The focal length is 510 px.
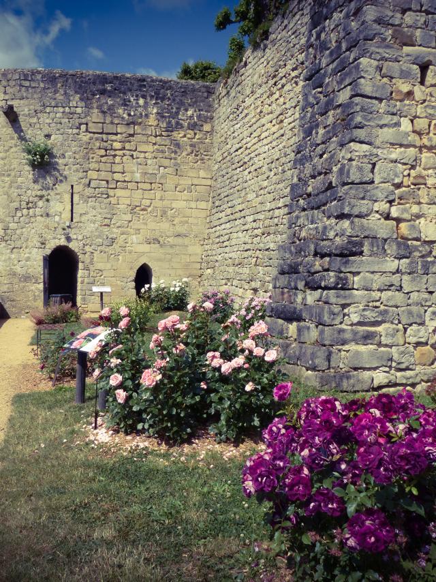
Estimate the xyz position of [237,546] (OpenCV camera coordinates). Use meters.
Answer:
(0.12, 1.55, 3.10)

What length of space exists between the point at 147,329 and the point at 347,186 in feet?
22.6

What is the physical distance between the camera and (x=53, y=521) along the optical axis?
3.42 meters

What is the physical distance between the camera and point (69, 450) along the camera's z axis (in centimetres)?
479

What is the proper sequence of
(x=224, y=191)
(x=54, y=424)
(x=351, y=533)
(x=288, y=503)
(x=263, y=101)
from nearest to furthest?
(x=351, y=533) → (x=288, y=503) → (x=54, y=424) → (x=263, y=101) → (x=224, y=191)

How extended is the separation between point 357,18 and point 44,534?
233 inches

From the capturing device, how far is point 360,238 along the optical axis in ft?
18.3

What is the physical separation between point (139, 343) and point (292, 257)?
2280 mm

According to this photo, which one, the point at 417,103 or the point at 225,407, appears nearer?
the point at 225,407

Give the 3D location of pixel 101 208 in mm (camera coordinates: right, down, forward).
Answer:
(-3411, -2431, 14961)

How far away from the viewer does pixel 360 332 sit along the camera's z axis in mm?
5480

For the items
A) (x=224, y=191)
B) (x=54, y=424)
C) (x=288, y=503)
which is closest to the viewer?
(x=288, y=503)

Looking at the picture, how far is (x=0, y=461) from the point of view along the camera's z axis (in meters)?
4.61

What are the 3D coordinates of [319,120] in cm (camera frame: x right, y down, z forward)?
(125, -209, 627)

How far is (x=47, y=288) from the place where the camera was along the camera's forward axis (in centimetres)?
1477

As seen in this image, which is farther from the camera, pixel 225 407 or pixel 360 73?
pixel 360 73

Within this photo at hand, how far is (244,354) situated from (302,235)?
210cm

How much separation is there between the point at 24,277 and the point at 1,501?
12.1m

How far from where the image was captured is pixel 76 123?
14828 mm

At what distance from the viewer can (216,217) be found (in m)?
14.9

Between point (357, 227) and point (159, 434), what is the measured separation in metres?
3.04

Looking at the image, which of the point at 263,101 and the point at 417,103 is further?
the point at 263,101

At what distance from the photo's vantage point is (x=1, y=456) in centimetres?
472
